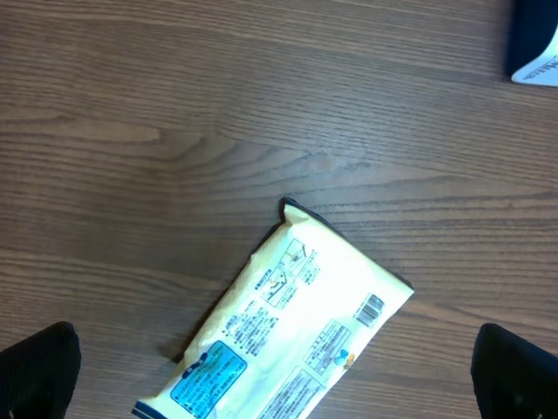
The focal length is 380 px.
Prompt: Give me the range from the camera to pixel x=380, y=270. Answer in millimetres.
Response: 323 millimetres.

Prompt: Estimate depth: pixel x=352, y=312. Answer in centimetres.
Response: 31.1 centimetres.

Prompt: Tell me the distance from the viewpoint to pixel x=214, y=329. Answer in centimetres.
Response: 31.9 centimetres.

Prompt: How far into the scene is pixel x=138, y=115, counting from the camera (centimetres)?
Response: 32.6 centimetres.

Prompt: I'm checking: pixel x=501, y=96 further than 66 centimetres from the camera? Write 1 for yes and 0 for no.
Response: 0

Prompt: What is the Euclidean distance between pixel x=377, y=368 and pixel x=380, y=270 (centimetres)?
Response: 10.4 centimetres.

